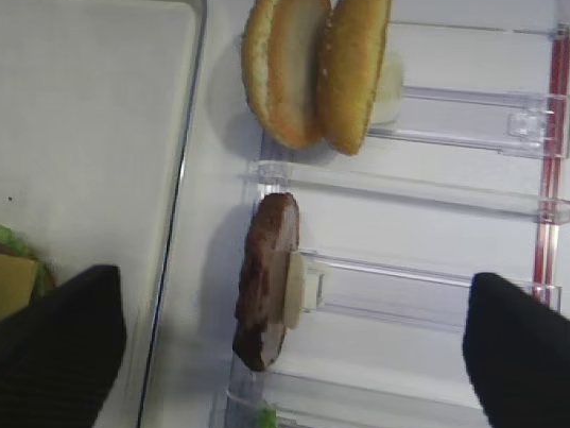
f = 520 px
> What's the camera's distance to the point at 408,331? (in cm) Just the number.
31.5
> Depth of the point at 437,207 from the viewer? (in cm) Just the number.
31.8
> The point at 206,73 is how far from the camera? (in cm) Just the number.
35.2
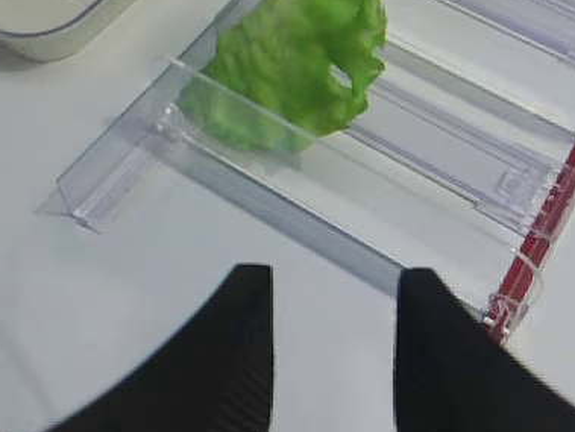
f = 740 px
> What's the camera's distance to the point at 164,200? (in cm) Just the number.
32.1
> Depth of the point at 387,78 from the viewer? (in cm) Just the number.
35.4
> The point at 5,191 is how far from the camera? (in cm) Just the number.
32.2
